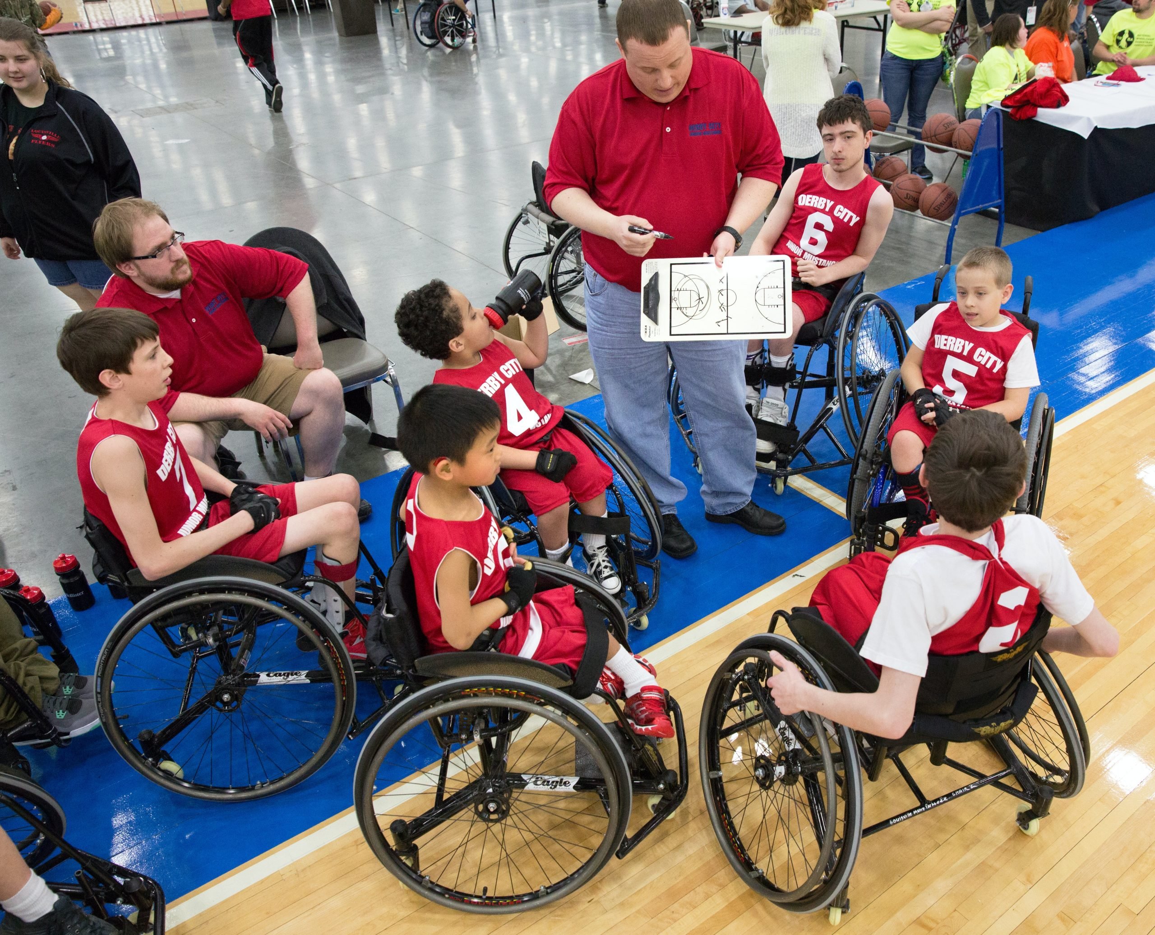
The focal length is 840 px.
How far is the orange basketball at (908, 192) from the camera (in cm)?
528.1
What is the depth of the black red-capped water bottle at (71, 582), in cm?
277.0
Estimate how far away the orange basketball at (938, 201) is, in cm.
506.6
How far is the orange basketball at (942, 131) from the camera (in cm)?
553.1
